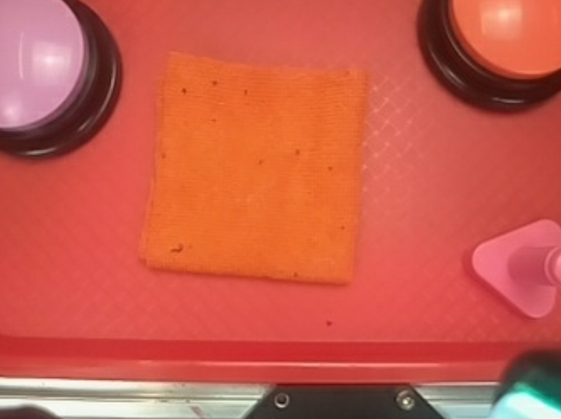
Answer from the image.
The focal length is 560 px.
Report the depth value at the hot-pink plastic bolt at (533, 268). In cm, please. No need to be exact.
27

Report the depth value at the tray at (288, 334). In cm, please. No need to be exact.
28

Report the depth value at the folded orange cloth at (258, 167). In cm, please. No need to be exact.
27

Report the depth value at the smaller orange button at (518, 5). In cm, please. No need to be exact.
25

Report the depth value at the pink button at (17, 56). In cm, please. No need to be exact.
25

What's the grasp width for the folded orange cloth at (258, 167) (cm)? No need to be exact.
10

